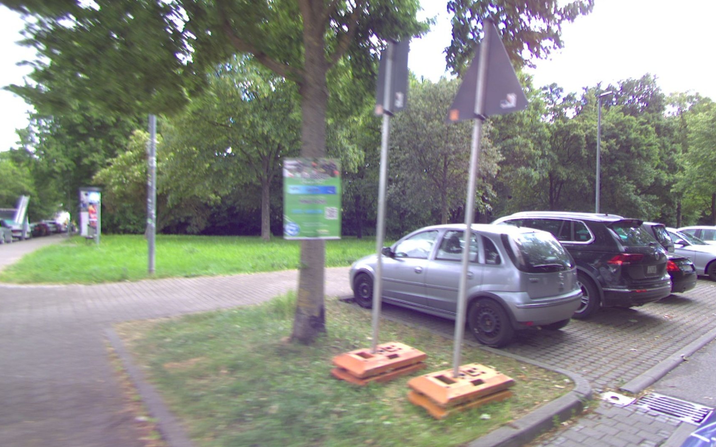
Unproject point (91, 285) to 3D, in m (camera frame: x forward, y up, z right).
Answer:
(7.61, -1.08, -4.76)

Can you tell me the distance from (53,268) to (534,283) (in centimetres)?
968

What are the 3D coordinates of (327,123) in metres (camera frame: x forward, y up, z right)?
(4.55, 1.04, -0.33)

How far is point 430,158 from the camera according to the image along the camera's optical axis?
17.9m

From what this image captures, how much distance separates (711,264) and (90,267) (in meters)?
15.7

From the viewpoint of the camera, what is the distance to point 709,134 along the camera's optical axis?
22240 millimetres

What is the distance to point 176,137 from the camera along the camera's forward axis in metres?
22.3

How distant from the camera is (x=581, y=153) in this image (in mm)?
32227

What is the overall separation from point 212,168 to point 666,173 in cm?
3452

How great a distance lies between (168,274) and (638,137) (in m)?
35.5

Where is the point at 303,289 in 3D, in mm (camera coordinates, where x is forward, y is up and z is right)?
(7735, -1179, -998)

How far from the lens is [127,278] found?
27.4 ft

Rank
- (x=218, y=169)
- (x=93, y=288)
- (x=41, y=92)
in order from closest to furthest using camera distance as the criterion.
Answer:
1. (x=41, y=92)
2. (x=93, y=288)
3. (x=218, y=169)

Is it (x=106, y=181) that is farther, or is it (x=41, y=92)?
(x=106, y=181)

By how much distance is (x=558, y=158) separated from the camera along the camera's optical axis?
3005cm

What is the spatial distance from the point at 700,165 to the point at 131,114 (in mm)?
29413

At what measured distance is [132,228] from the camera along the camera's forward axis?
1575 inches

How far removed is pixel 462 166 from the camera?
17995 mm

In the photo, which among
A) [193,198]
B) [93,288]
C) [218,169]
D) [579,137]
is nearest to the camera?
[93,288]

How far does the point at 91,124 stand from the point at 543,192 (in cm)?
4243

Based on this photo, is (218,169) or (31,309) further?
(218,169)

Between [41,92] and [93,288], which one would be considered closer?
[41,92]

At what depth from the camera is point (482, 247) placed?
5225mm
